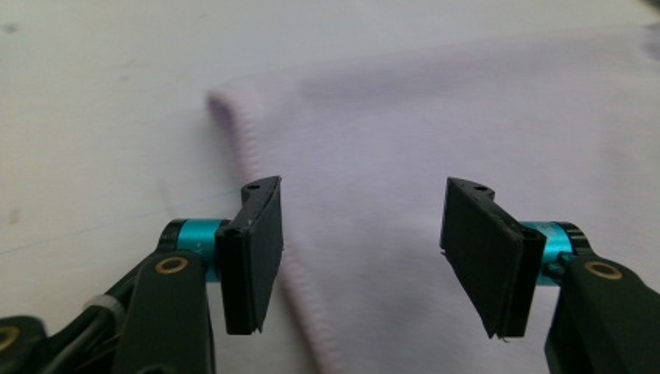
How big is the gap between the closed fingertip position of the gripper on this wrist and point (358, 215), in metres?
0.020

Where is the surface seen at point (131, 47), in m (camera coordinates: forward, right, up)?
(0.161, -0.095, 0.067)

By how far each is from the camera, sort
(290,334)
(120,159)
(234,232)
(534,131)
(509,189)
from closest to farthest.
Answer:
(234,232) < (290,334) < (120,159) < (509,189) < (534,131)

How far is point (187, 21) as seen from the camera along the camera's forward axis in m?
0.181

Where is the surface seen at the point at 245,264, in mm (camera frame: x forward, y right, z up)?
(67, -17, -15)

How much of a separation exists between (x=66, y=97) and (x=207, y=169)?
2.65 inches

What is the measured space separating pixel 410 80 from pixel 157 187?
141mm

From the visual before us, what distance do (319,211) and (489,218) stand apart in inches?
2.64

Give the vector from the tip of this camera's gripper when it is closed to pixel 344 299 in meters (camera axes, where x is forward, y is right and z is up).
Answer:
(0.000, -0.005, -0.030)

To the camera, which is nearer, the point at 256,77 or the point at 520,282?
the point at 520,282

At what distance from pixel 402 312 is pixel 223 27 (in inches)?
6.66

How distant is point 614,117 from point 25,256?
0.993 ft

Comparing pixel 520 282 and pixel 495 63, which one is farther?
pixel 495 63

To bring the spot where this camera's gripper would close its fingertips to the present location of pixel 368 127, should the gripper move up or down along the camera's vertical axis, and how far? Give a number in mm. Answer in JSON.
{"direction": "up", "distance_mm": 36}

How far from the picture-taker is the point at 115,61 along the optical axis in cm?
15.3

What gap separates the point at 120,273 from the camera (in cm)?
10.3

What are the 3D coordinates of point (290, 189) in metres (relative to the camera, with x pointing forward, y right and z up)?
(0.134, -0.016, -0.001)

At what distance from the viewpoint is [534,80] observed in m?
0.219

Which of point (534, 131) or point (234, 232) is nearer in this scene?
point (234, 232)

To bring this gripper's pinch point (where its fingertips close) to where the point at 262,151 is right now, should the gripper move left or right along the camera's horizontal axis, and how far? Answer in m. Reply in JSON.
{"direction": "left", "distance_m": 0.038}

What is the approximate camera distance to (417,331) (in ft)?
0.369

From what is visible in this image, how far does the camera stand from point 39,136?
124mm

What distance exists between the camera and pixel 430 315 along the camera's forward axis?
11.6cm

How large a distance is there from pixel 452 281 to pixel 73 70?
0.589 ft

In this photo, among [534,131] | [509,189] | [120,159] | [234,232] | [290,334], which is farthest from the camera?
[534,131]

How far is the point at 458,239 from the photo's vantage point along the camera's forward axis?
0.298 ft

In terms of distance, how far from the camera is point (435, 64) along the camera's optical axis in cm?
20.4
